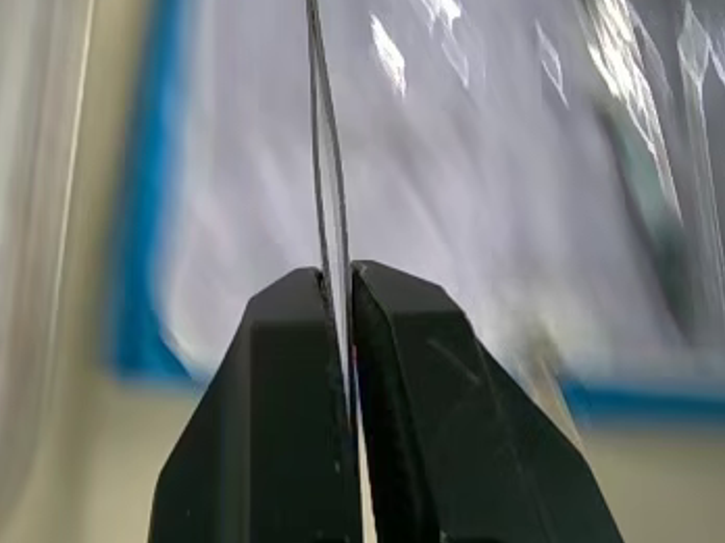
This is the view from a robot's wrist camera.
Question: Check whether the spot at pixel (x=332, y=398) lies at a greater depth than the spot at pixel (x=605, y=28). Format: JSON
Answer: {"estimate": false}

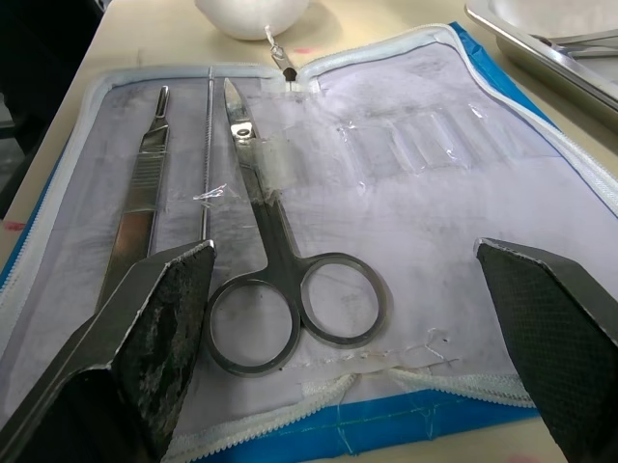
Question: Check whether the spot at pixel (x=242, y=89) lies at a greater depth than the spot at pixel (x=27, y=386). Format: JSON
Answer: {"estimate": true}

